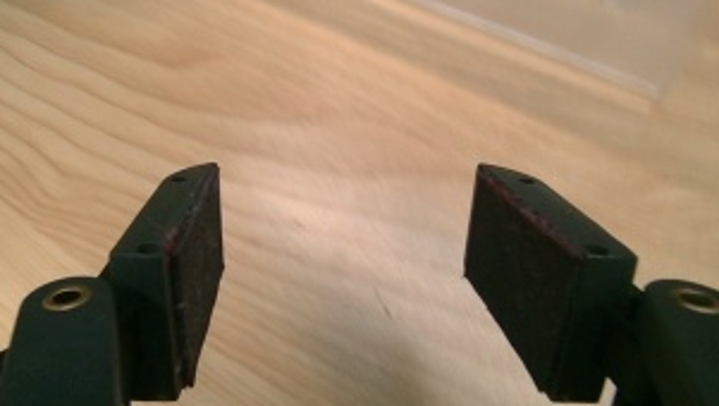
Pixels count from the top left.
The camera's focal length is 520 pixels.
Along the camera's viewing axis, the surface at (x=304, y=359) is 13.2 centimetres out.
The distance separating the surface at (x=304, y=359) and the surface at (x=705, y=244) is roughly 11.6 centimetres.
The surface at (x=691, y=254) sits 15.4 centimetres from the camera.
The surface at (x=349, y=56) sits deeper in the scene than the surface at (x=185, y=163), by 2.6 centimetres.
